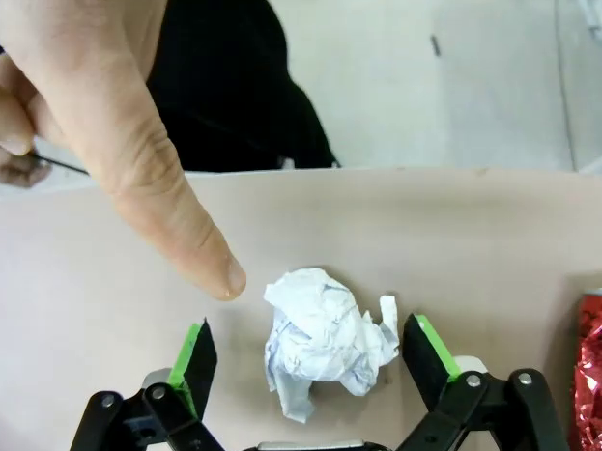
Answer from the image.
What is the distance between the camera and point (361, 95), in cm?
104.3 centimetres

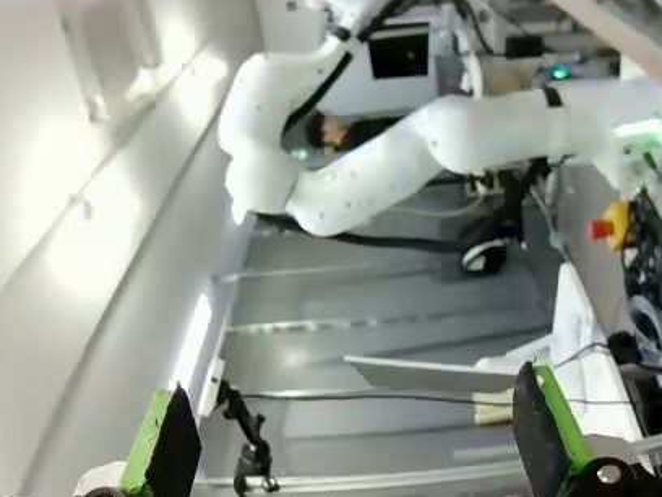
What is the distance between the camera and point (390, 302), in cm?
435.2 centimetres

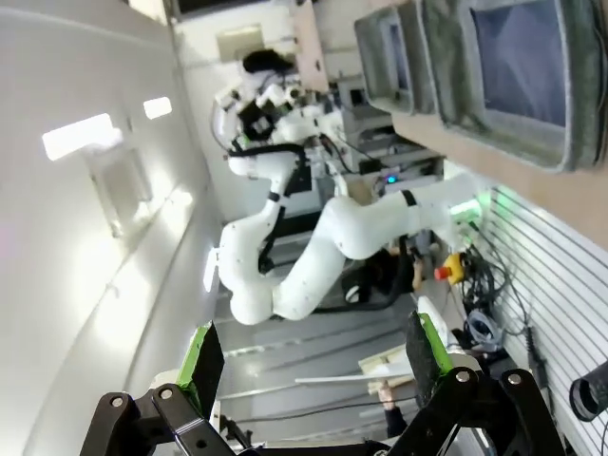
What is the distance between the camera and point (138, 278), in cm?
267.8 centimetres

